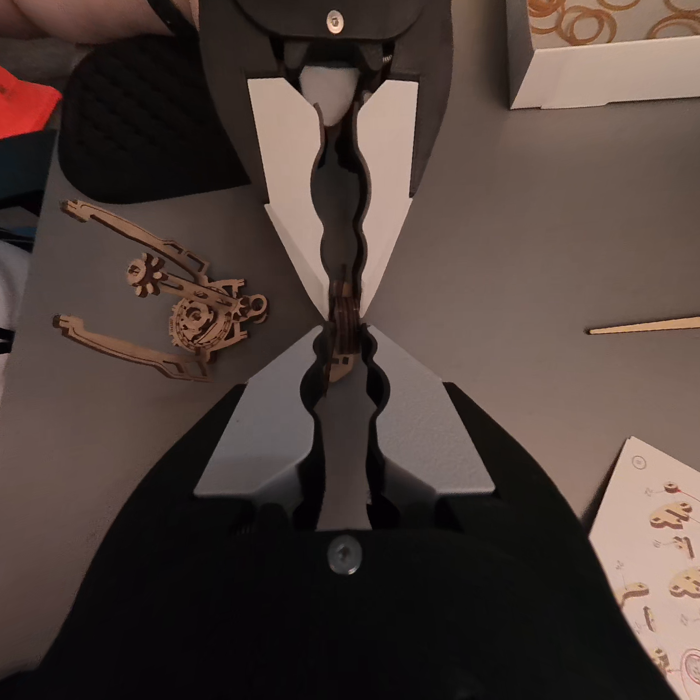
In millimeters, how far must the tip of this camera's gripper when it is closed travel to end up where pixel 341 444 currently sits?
69

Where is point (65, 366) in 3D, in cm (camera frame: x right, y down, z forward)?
(-19.0, 1.1, 19.6)

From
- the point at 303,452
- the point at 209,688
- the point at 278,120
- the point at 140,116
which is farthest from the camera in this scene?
the point at 140,116

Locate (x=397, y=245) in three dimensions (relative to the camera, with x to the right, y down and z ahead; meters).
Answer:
(0.030, -0.066, 0.185)

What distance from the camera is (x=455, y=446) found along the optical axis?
74 millimetres

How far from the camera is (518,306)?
170mm

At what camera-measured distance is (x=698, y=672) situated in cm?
12.5

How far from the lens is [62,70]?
1256 millimetres

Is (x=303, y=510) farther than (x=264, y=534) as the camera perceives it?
Yes

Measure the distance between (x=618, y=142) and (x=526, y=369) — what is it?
0.154m

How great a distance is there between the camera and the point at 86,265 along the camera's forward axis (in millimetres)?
208

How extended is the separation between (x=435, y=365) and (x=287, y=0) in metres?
0.160

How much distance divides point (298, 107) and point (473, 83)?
6.34 inches

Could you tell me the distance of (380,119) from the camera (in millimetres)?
119

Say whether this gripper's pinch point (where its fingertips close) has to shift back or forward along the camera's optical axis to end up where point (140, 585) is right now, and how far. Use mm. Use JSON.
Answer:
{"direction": "back", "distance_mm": 103}

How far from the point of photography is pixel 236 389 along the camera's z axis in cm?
9.3

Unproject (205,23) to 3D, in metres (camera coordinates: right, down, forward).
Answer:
(-0.048, -0.109, 0.098)

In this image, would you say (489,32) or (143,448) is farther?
(489,32)

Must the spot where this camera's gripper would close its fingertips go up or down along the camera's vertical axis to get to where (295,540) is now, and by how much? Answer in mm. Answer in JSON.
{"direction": "down", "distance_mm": 47}

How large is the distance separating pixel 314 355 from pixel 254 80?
0.102 m

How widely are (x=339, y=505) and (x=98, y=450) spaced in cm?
15.4

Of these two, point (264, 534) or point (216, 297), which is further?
point (216, 297)

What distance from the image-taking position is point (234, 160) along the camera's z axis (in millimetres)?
194

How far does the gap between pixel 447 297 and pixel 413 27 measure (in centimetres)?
11.6

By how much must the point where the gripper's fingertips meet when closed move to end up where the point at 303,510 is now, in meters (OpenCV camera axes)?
(-0.024, 0.102, 0.010)

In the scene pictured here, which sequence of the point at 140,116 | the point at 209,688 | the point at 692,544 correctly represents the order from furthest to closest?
the point at 140,116 > the point at 692,544 > the point at 209,688

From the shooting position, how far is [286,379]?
0.317 ft
